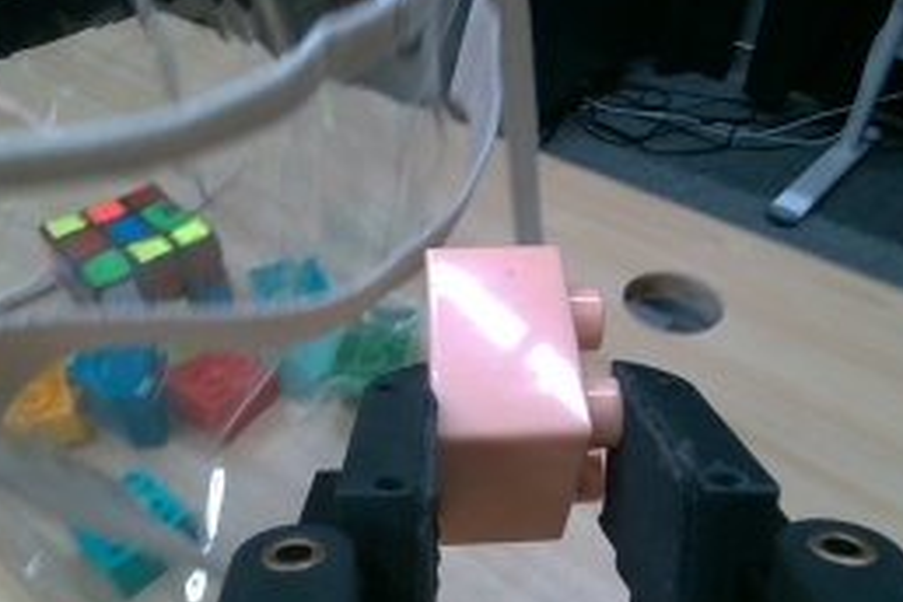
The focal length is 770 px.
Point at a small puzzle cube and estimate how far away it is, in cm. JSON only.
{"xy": [134, 250], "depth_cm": 30.9}
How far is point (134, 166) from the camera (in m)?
0.11
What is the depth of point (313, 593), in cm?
6.2
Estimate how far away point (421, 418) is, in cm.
8.7
